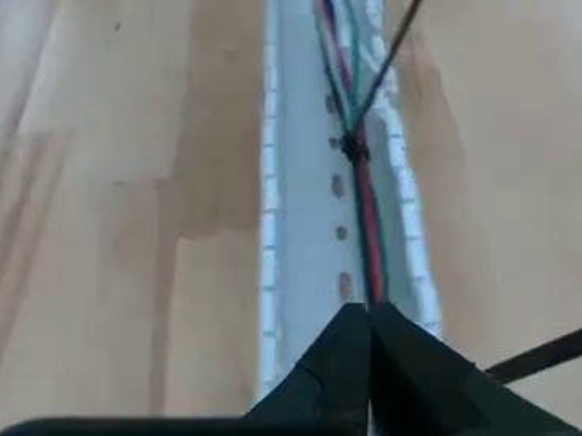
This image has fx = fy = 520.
Operator: Give me the range from the camera to pixel <541, 80>. Give it in centimeters. Tell me briefly.
Robot: The distance from the camera to pixel <541, 80> is 25.4 centimetres.
Operator: what depth is pixel <52, 244> at
Give it in centimeters. Tell me briefly.
Robot: The camera depth at pixel <52, 244> is 23.3 centimetres.
Operator: Which of pixel <315, 324> and pixel <18, 34> is at the greater distance from the camera? Answer in a sentence.
Robot: Comparing pixel <18, 34> and pixel <315, 324>, the more distant object is pixel <18, 34>.
Operator: the depth at pixel <485, 395>? Give it in centimeters. Tell me briefly.
Robot: The distance from the camera to pixel <485, 395> is 6.5 centimetres.
Operator: Along the viewing direction, how far away is pixel <66, 226>? Give it in centimeters. Tell me briefly.
Robot: Looking through the camera, pixel <66, 226> is about 23.7 centimetres away.
